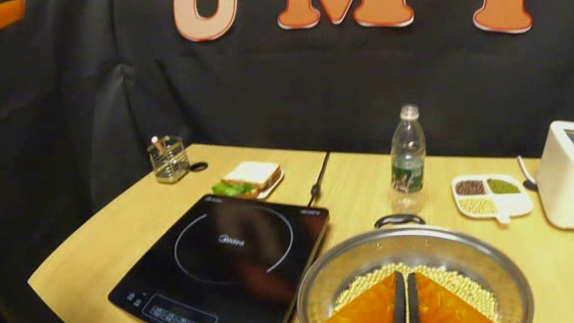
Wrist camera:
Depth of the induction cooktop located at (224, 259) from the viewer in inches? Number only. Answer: 16.1
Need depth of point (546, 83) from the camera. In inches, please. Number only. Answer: 22.2
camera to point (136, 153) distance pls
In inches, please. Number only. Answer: 42.0
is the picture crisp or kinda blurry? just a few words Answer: a bit soft and blurry
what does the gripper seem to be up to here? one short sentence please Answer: it seems to be reaching into or handling a metal pan full of small yellowish beans or grains.
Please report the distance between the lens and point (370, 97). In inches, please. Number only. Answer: 29.8
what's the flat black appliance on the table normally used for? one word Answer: cooking
